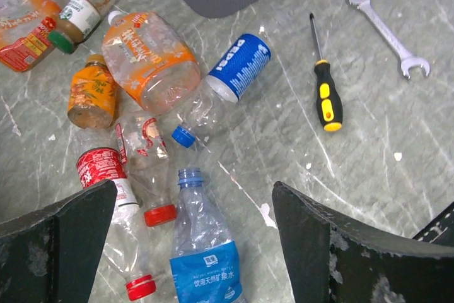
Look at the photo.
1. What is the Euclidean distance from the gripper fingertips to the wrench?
0.38m.
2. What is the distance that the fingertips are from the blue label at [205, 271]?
0.19m.
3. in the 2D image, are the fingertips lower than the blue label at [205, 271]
No.
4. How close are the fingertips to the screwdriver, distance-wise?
0.27m.
